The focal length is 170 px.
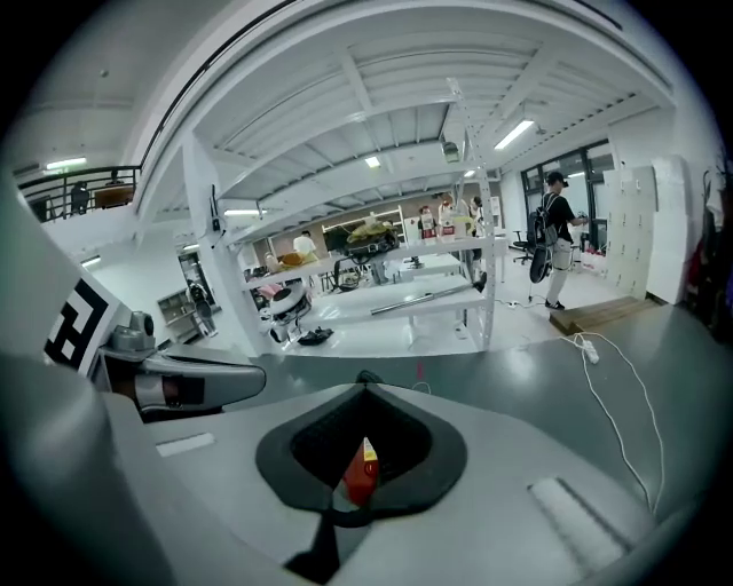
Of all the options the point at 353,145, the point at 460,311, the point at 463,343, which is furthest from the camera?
the point at 460,311

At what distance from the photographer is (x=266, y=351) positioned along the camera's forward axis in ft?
5.215

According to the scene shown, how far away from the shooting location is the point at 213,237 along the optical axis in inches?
45.02

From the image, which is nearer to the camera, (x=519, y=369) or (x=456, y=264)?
(x=519, y=369)

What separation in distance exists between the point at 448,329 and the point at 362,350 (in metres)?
0.855

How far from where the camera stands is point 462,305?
1.009m

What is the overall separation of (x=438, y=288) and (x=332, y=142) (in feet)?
4.279

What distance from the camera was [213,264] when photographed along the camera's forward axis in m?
1.198

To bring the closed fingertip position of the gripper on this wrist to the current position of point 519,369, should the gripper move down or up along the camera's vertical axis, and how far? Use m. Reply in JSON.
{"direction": "down", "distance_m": 0.380}

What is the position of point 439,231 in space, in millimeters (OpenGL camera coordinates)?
(439, 401, -967)

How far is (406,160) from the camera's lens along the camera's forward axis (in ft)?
12.091

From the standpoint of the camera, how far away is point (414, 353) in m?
1.374

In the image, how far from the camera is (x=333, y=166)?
1.338m

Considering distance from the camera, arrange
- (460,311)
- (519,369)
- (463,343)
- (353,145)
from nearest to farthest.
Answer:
(519,369) → (353,145) → (463,343) → (460,311)

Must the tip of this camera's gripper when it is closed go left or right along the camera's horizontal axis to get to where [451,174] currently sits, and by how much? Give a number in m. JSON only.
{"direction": "right", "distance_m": 0.523}

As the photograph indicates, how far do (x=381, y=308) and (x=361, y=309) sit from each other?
0.170 m

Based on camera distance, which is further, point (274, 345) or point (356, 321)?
point (274, 345)

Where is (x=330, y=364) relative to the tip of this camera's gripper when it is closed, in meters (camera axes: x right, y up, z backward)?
(-0.278, -0.473, -1.198)

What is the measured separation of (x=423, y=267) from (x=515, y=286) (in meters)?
2.030

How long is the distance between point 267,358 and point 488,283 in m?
1.940

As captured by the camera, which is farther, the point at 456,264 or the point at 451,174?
the point at 456,264

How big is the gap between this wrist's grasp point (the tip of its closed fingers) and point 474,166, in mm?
1116

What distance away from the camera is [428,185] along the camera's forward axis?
3.784ft

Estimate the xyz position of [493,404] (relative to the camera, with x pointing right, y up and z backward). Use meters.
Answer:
(0.649, -0.549, -0.690)

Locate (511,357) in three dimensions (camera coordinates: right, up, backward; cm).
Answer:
(94.7, -39.1, -90.8)

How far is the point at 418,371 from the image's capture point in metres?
1.067

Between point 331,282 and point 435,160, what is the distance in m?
4.464
